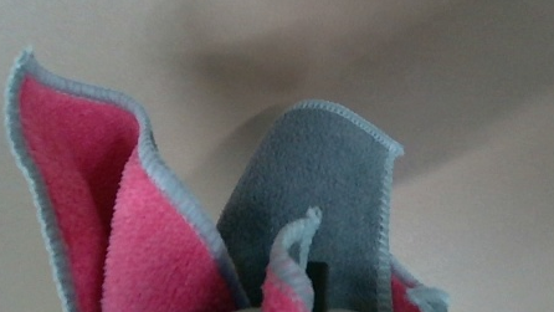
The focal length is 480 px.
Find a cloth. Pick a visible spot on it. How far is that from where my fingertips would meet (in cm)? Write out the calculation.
Where the fingertips would meet: pixel (305, 291), depth: about 16.4 cm
Cloth: pixel (174, 226), depth: about 13.2 cm
Forward = object depth - fingertip depth = 13.2 - 16.4 = -3.2 cm
Right of the fingertips: about -3.4 cm
Down from the fingertips: about -2.9 cm
Total distance = sqrt(forward^2 + right^2 + down^2) = sqrt((-3.2)^2 + (-3.4)^2 + (-2.9)^2) = 5.5 cm
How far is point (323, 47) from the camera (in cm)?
22.7
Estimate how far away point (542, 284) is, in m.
0.323
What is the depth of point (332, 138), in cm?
19.4
